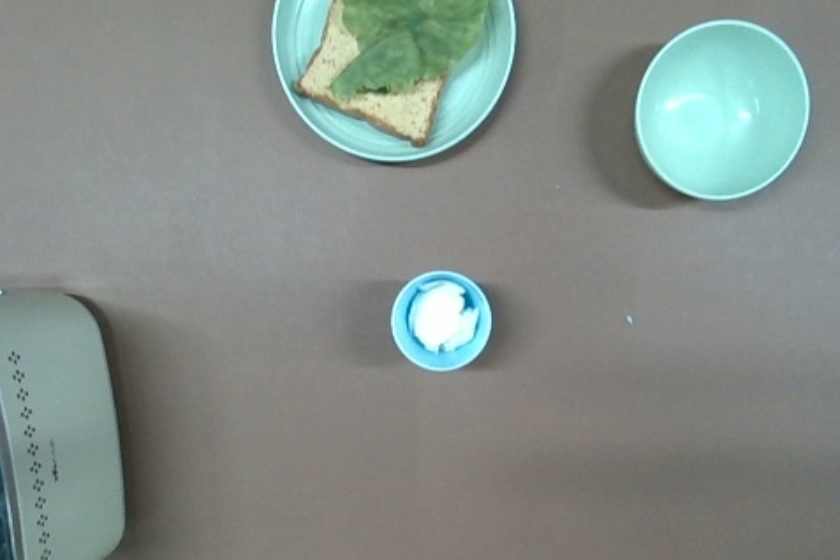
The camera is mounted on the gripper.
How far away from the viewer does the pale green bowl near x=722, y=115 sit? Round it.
57 centimetres.
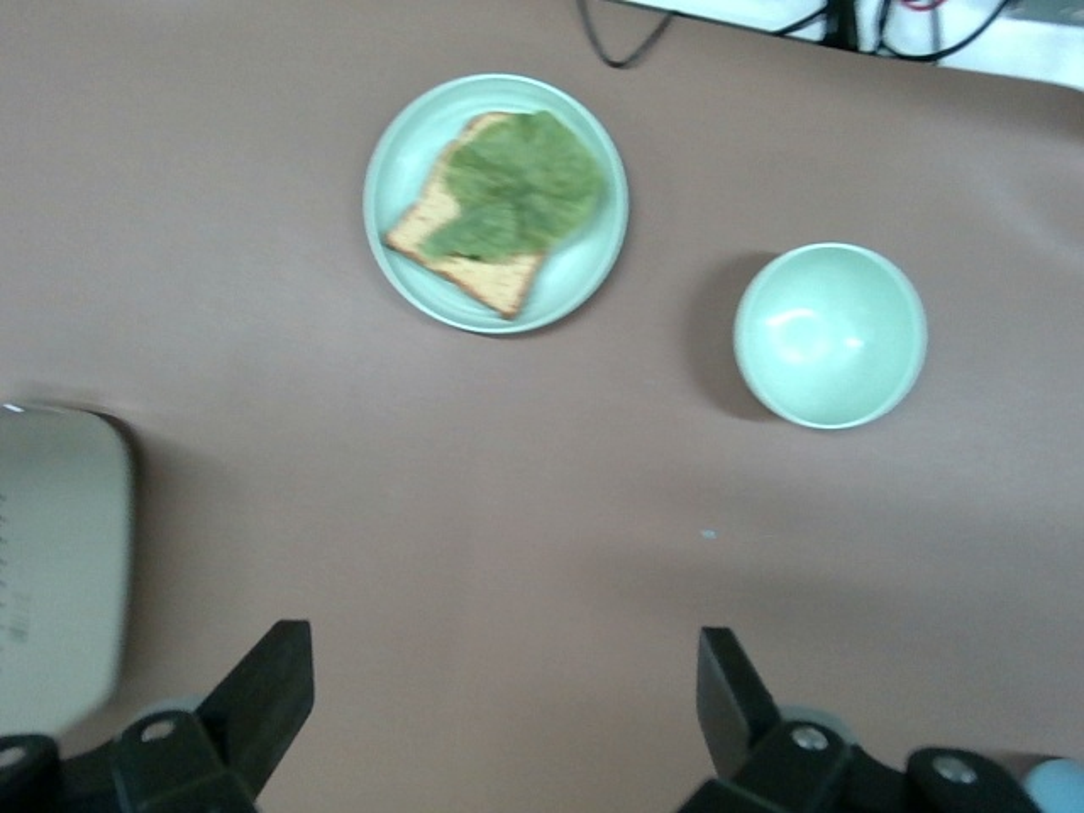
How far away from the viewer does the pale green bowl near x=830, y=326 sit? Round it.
52 centimetres.
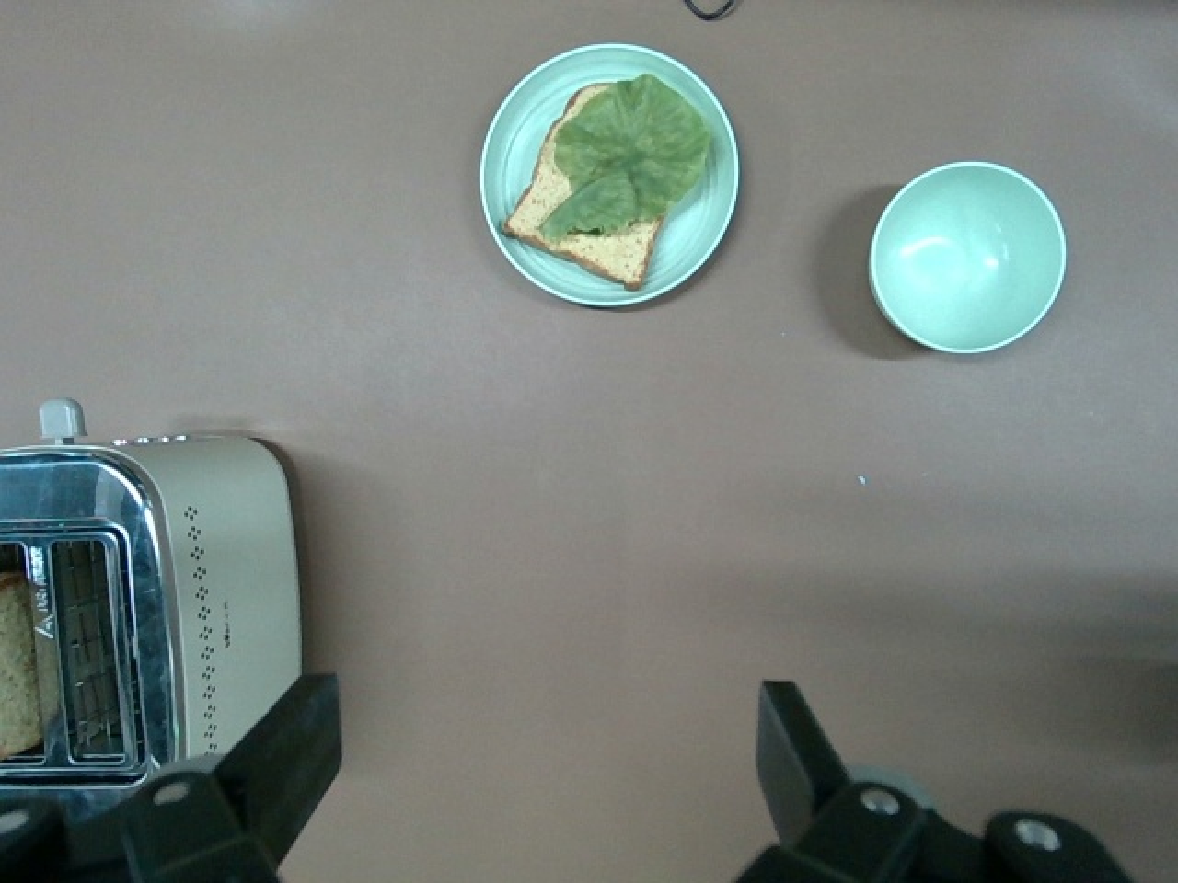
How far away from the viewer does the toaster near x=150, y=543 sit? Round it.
43 centimetres.
